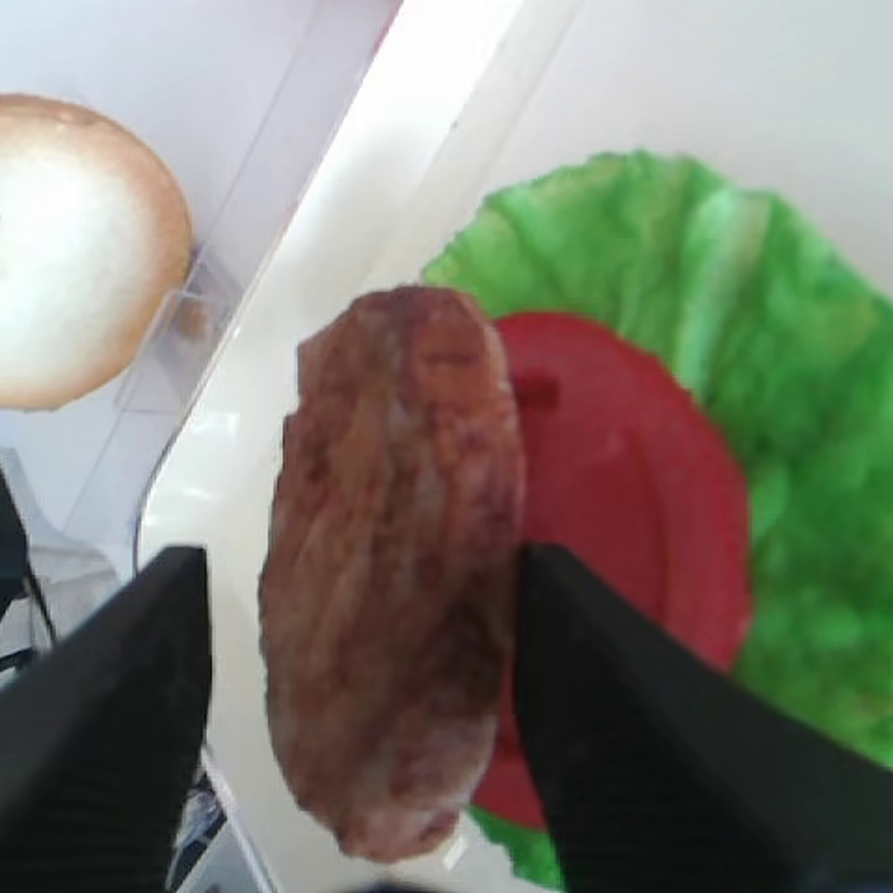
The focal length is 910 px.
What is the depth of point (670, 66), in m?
0.18
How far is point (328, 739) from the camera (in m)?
0.12
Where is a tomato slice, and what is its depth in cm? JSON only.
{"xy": [639, 488], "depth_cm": 14.0}
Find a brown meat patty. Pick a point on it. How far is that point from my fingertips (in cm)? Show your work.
Where the fingertips would meet: pixel (361, 604), depth ≈ 12.2 cm
Brown meat patty: pixel (389, 572), depth ≈ 12.0 cm
Forward = object depth - fingertip depth = 12.0 - 12.2 = -0.2 cm
Right of the fingertips ≈ 0.4 cm
Down from the fingertips ≈ -0.5 cm
Distance = √(forward² + right² + down²) = √((-0.2)² + 0.4² + (-0.5)²) = 0.7 cm
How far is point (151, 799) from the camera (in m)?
0.10
